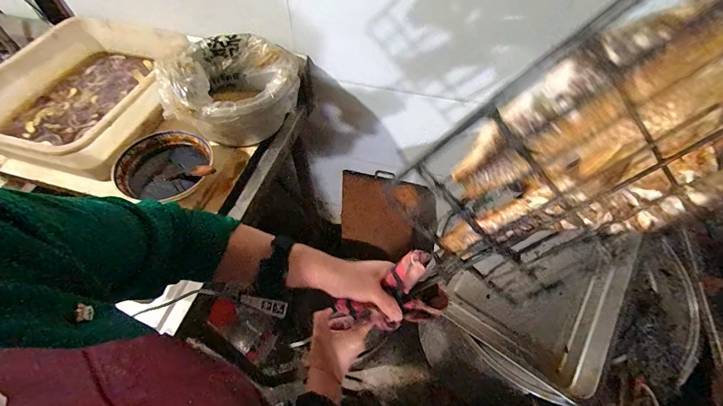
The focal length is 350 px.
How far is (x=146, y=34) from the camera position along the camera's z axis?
94.0 centimetres

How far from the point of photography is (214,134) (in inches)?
32.08

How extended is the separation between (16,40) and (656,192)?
1.67 m

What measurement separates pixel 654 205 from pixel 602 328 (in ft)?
1.37

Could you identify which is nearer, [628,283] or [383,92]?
[628,283]

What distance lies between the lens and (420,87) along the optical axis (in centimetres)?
90.4

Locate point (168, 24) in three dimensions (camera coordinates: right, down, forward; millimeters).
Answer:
(-595, -552, 1079)

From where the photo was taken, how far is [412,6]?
769 millimetres

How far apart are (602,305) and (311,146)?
0.92m

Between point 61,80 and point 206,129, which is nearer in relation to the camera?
point 206,129

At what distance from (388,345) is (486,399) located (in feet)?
1.28

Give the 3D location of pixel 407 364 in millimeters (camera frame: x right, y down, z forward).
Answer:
(174, 616, 1337)

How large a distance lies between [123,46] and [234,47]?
34.1 cm

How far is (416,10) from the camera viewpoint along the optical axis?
773 mm

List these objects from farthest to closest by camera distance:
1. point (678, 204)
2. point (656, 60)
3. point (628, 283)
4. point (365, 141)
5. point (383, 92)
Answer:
point (365, 141) > point (383, 92) > point (628, 283) > point (678, 204) > point (656, 60)

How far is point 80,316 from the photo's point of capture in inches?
9.51

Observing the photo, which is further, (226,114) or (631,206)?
(226,114)

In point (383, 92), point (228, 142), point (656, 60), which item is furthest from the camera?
point (383, 92)

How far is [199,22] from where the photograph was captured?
1.09 metres

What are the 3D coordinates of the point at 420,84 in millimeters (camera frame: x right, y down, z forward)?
(151, -304, 901)

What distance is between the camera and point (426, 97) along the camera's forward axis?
925mm

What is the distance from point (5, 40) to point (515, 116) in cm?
154.5

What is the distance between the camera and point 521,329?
68.6 cm
